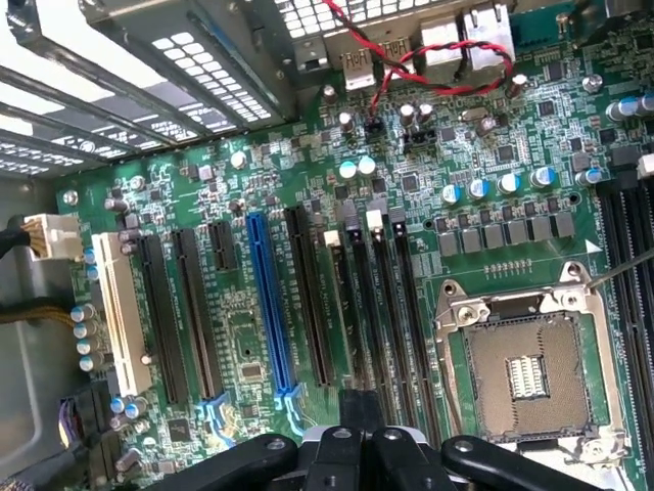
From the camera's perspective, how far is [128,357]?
0.21 metres

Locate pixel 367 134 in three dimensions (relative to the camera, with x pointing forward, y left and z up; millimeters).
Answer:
(188, -19, 54)

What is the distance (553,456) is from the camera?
18.5 cm

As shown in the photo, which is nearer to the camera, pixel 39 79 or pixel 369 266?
pixel 39 79

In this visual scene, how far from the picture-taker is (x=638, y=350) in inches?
7.06

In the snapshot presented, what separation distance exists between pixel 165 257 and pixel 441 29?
17.3cm

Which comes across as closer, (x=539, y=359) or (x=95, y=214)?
(x=539, y=359)

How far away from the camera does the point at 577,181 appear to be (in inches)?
7.23

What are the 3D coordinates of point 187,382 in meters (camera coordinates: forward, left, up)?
(0.217, 0.075, -0.071)

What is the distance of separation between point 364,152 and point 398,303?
0.08 metres

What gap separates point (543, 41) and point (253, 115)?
136mm

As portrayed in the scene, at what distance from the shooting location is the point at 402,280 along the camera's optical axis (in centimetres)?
19.3

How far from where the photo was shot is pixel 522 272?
189 mm

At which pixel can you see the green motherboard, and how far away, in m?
(255,338), 0.212 m

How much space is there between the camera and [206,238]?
0.21 m

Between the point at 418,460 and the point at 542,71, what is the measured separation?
0.593 feet

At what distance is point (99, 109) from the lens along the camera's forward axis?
0.501 ft
